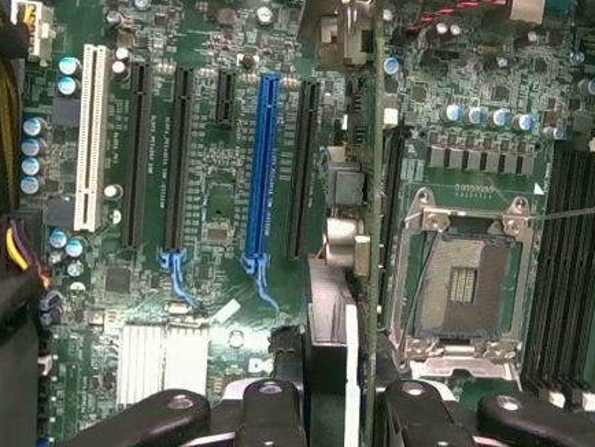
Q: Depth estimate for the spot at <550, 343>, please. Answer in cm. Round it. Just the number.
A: 31
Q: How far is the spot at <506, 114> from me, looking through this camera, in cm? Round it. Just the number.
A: 29
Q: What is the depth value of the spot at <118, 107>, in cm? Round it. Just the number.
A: 26
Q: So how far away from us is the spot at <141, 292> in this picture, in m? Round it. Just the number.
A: 0.27
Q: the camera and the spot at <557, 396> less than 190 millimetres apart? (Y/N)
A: N
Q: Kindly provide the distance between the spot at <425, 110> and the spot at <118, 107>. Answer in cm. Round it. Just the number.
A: 16
